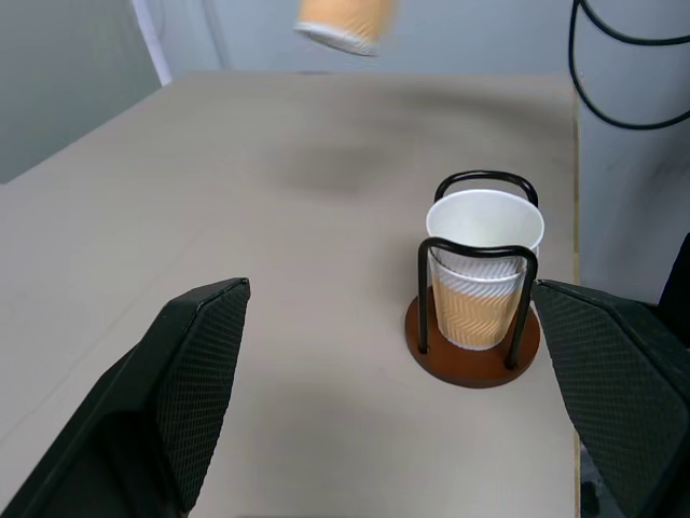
**25 inches — is the point at column 505, row 371 closer than that to the camera? True or false?**
true

**Camera distance of the point at column 431, row 438? Report lengths in inches.**
11.1

**If I'm looking through this camera, how far away is the point at column 325, row 239? Report lengths in inches.**
17.4

**If I'm looking through this camera, how far away is the point at column 110, row 312? Report lengths in inches.**
16.0

**Distance of the point at column 321, row 310 from camera < 30 inches? True or false?**
true

